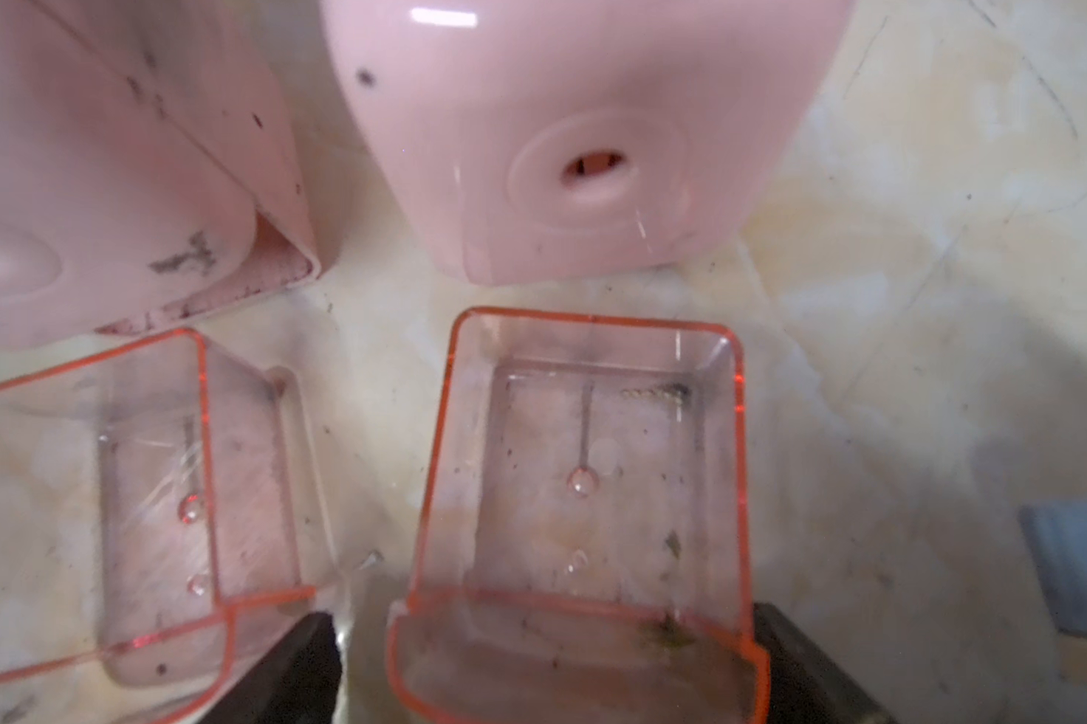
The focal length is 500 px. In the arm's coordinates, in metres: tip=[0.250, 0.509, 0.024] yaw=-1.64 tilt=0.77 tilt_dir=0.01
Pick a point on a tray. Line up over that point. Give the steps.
Tray: pixel (574, 514)
Where the gripper would land: (540, 642)
Offset right in the image: about 0.008 m
Offset up in the image: about 0.025 m
Image right, in the arm's axes = (cos(yaw), sin(yaw)) = (cos(-1.64), sin(-1.64)) = (-0.069, -0.998)
Image up, in the arm's axes = (-sin(yaw), cos(yaw)) = (0.998, -0.069)
Move = offset right * image right + offset up * image up = 0.008 * (-0.069, -0.998) + 0.025 * (0.998, -0.069) = (0.024, -0.010) m
Target = tip + move = (0.250, 0.509) + (0.024, -0.010) = (0.274, 0.499) m
Distance to move = sqrt(0.024^2 + (-0.010)^2) = 0.026 m
Lined up before the move (within 0.02 m)? 0.026 >= 0.02, so no
